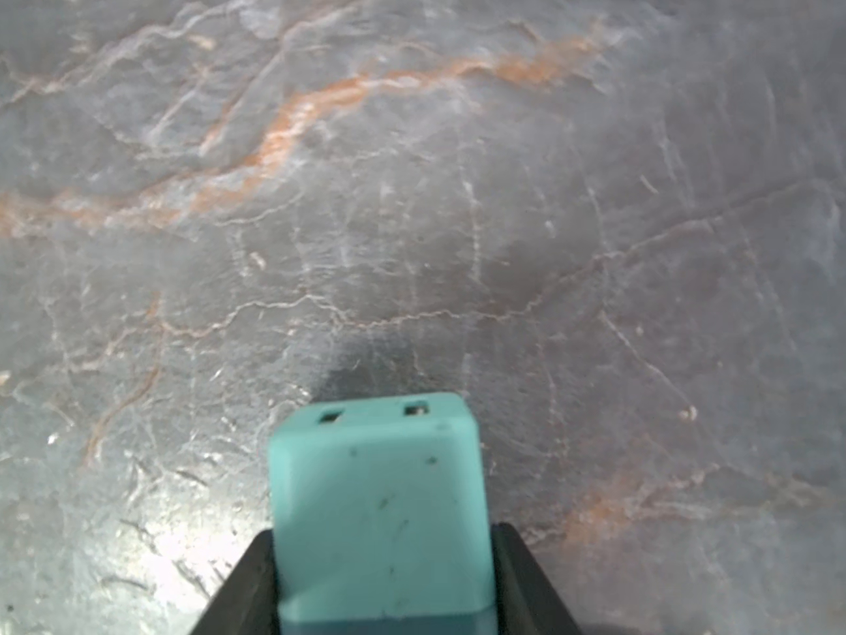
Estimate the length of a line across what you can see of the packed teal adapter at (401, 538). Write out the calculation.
Actual size ≈ 3.8 cm
Edges: (274, 548), (489, 532)
Size in pixels = sqrt((489 - 274)^2 + (548 - 532)^2) = 216 px
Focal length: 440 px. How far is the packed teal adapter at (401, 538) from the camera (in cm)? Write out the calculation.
Distance from the camera = focal length * actual size / size in pixels = 440 * 3.8 / 216 = 7.7 cm
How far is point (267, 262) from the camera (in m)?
0.107
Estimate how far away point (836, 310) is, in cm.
9.9
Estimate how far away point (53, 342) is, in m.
0.111
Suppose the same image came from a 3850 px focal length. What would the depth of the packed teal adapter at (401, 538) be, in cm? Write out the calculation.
Distance from the camera = focal length * actual size / size in pixels = 3850 * 3.8 / 216 = 67.7 cm
